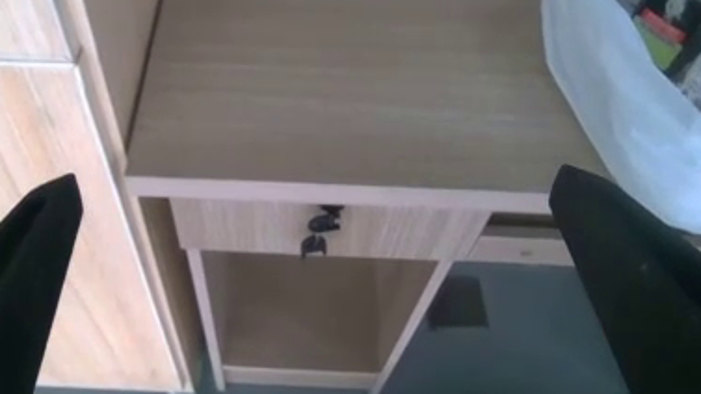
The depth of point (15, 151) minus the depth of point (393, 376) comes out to -70 cm.
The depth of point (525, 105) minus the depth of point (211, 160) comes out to 9 cm.
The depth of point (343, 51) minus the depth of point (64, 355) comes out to -26 cm.
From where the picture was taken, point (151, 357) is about 87 cm away.
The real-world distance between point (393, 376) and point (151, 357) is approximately 49 cm.
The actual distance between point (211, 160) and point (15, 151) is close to 16 cm.
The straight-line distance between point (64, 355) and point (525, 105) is 71 cm.
